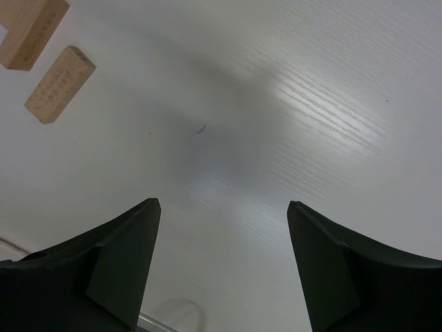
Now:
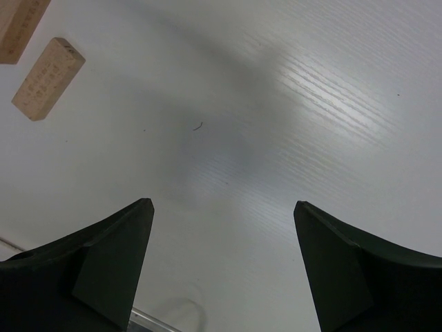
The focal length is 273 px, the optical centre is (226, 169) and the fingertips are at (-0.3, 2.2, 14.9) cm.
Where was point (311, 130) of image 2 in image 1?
[306, 133]
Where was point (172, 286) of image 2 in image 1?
[173, 286]
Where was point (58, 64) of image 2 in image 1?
[70, 70]
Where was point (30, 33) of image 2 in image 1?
[45, 42]
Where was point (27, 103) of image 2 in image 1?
[39, 107]
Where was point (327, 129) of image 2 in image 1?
[322, 132]
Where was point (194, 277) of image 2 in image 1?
[195, 277]
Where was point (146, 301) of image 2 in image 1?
[148, 302]
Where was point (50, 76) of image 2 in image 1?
[62, 81]
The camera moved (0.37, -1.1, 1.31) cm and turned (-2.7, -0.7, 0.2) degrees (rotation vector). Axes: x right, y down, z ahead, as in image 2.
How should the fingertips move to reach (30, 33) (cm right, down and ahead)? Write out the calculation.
In image 1: (45, 42)
Lens distortion: small
Without the rotation = (45, 42) rotated by (2.7, 0.7, -0.2) degrees = (45, 28)
Disparity in x = 45 - 30 = 15 px
Pixels from centre = 45 - 226 = -181 px
Depth = (focal length * move right - pixels from centre * move ahead) / disparity = (273 * 0.37 - (-181) * 1.31) / 15 = (101.01 - (-237.11)) / 15 = 338.12 / 15 = 22.5 cm
Right of the camera ~ -16.4 cm
Down from the camera ~ -11.4 cm
Offset = (right, down, depth) - fingertips = (-16.4, -11.4, 22.5) - (-0.3, 2.2, 14.9) = (-16.1, -13.6, 7.6) cm
Would closing now pinch that exact spot? no
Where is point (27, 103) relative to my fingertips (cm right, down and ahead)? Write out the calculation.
In image 1: (39, 107)
Lens distortion: small
Without the rotation = (39, 107) rotated by (2.7, 0.7, -0.2) degrees = (41, 95)
Disparity in x = 41 - 27 = 14 px
Pixels from centre = 41 - 226 = -185 px
Depth = (focal length * move right - pixels from centre * move ahead) / disparity = (273 * 0.37 - (-185) * 1.31) / 14 = (101.01 - (-242.35)) / 14 = 343.36 / 14 = 24.5 cm
Right of the camera ~ -18.1 cm
Down from the camera ~ -6.0 cm
Offset = (right, down, depth) - fingertips = (-18.1, -6.0, 24.5) - (-0.3, 2.2, 14.9) = (-17.8, -8.2, 9.6) cm
Would closing now pinch that exact spot? no
